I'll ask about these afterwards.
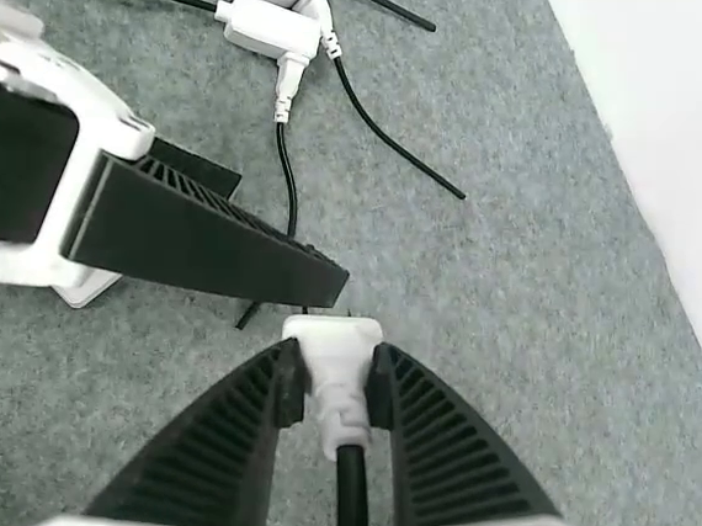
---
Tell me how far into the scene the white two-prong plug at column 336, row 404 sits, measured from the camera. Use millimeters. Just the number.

120

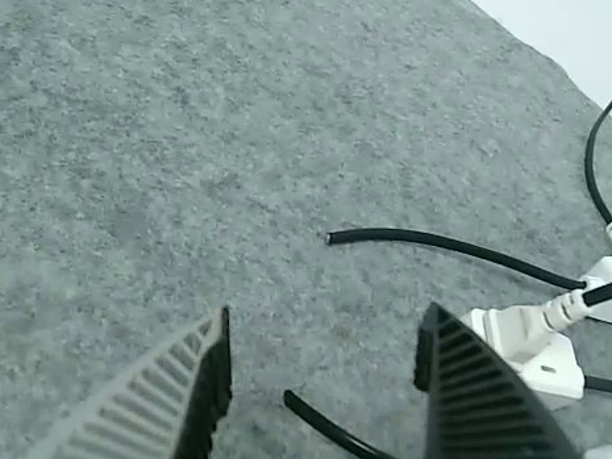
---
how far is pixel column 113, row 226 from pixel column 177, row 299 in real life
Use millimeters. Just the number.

35

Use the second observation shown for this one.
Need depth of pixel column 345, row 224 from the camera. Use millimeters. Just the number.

257

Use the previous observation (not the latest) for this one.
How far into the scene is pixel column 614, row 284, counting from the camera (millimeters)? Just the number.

453

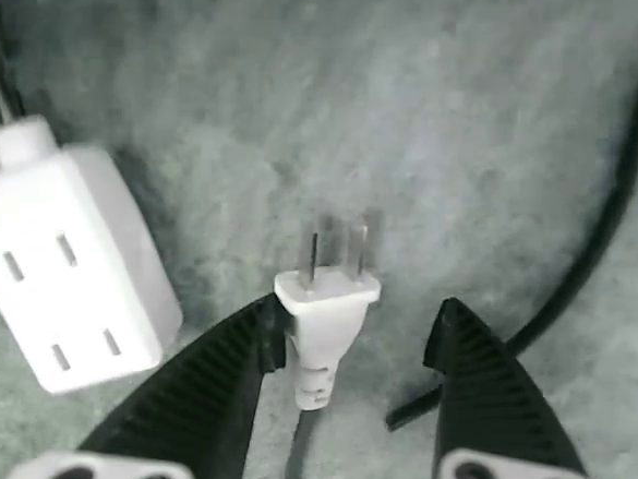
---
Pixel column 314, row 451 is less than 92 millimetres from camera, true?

No.

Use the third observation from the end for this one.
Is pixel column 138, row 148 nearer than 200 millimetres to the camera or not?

Yes.

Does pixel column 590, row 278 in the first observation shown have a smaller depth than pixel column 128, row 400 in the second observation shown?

No.

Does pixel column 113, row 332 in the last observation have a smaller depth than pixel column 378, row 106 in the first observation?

Yes.

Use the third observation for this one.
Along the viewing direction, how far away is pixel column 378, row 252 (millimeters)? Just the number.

124

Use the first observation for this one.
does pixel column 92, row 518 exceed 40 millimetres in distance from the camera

Yes.

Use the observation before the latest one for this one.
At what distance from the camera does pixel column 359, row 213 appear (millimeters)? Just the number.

264

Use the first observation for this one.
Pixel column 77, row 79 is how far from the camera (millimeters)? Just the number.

115

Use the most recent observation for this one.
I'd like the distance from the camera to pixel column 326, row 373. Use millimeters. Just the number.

123

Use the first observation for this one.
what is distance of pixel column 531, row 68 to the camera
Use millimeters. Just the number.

437

